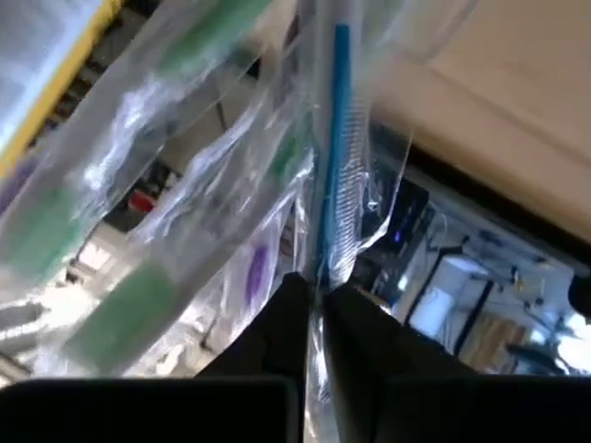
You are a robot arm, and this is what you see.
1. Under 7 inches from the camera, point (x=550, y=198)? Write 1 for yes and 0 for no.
0
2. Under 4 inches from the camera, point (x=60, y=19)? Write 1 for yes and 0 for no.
0
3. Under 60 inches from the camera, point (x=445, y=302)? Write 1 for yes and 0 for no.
0
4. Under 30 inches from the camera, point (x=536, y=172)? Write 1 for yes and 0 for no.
1
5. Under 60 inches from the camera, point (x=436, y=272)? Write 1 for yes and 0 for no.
0
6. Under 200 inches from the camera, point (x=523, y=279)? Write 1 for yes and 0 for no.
1
